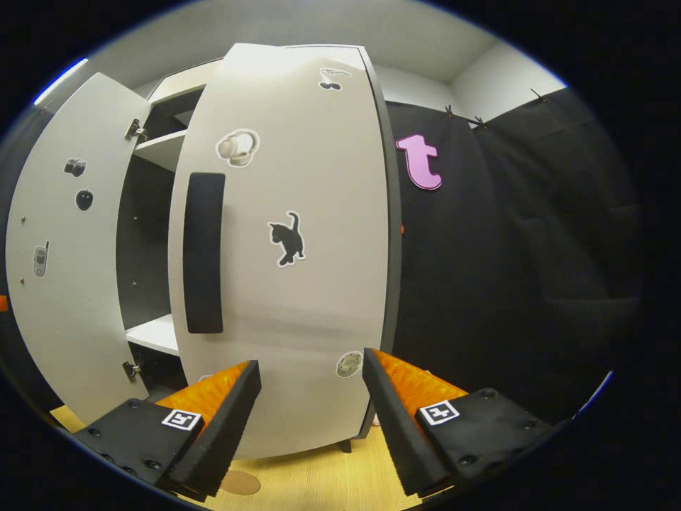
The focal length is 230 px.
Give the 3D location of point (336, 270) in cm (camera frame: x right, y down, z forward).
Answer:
(-0.5, 2.1, 29.3)

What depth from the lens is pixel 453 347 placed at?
892 mm

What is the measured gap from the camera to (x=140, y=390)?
28.0 cm

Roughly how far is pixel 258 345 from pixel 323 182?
0.850 feet

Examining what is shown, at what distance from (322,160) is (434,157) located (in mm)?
891

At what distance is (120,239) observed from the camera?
0.31 m

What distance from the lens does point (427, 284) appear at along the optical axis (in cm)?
88.2

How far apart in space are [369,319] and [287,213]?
0.20 meters

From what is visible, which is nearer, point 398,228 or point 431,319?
point 398,228

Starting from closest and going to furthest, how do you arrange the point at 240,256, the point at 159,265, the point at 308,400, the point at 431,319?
the point at 240,256, the point at 308,400, the point at 159,265, the point at 431,319

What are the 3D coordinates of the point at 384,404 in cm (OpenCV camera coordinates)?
(2.5, 8.2, 8.8)

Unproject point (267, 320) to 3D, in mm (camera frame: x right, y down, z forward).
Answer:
(-90, 93, 263)

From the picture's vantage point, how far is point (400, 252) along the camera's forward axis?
0.33m

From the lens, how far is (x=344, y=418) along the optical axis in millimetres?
312

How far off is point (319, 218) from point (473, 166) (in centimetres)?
108.7

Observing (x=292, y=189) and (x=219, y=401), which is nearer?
(x=219, y=401)

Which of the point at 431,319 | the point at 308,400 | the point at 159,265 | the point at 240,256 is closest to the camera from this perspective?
the point at 240,256

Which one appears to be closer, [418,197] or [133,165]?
[133,165]

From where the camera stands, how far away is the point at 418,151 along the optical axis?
91.8cm

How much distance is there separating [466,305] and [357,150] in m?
0.92

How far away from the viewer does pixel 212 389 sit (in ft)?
0.28

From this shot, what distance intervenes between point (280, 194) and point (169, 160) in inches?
17.31

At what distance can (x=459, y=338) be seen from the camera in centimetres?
89.5
